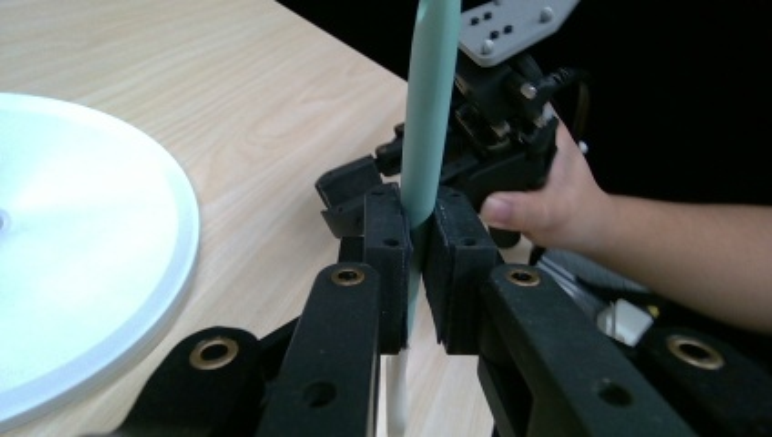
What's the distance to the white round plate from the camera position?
The camera is 0.226 m from the white round plate.
